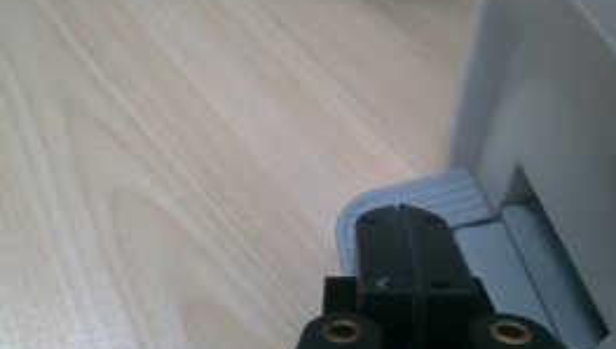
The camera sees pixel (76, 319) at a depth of 4.7 inches.
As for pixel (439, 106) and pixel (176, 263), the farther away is pixel (439, 106).
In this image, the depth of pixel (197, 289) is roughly 4.9 inches.
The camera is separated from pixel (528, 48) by 3.6 inches.
